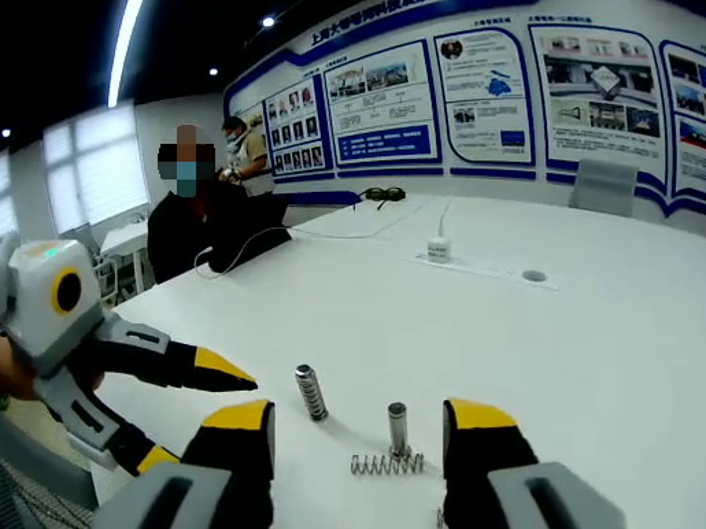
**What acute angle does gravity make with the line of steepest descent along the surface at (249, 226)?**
27 deg.

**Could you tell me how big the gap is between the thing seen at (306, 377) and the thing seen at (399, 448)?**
67 millimeters.

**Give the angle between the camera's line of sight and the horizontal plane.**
22 deg.

